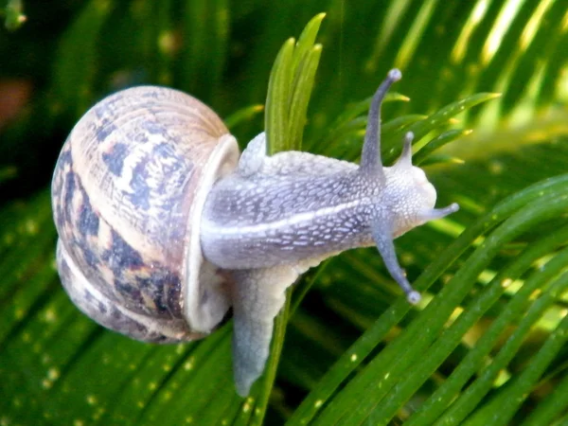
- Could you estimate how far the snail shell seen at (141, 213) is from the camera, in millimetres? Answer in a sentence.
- Measured from the camera, the snail shell seen at (141, 213) is 113 millimetres away.
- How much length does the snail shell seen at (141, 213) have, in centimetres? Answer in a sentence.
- The span of the snail shell seen at (141, 213) along its longest direction is 3.0 centimetres.
